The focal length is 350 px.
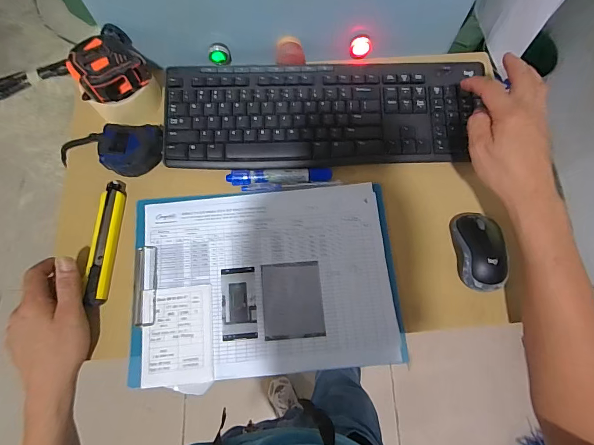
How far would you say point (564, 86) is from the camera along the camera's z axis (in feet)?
4.662

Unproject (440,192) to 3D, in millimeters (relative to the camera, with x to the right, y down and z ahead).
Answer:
(190, -39, 462)

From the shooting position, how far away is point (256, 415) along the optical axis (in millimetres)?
1383

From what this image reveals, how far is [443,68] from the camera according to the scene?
484 millimetres

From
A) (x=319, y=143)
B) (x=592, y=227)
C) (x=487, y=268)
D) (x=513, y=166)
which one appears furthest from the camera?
(x=592, y=227)

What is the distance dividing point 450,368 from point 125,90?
4.996ft

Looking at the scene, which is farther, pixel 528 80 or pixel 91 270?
pixel 91 270

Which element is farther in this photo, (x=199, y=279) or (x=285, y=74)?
(x=285, y=74)

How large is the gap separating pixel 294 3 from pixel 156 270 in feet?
1.250

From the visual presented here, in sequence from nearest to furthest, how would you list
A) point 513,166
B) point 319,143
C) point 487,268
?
point 513,166
point 487,268
point 319,143

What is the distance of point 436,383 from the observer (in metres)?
1.436

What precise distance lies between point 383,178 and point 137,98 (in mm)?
341

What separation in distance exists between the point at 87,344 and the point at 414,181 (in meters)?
0.437

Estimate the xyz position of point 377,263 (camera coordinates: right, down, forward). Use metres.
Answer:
(0.101, 0.051, 0.436)

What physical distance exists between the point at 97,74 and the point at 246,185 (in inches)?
8.41

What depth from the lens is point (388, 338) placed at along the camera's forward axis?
1.338ft

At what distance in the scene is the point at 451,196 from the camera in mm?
462

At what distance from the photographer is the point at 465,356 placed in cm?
144.4

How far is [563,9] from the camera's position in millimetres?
1352

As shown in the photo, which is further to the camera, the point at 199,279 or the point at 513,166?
the point at 199,279

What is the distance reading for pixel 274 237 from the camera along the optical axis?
0.444m

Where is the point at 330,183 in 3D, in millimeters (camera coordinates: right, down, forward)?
(44, -51, 462)

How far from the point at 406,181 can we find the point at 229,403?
1306 millimetres
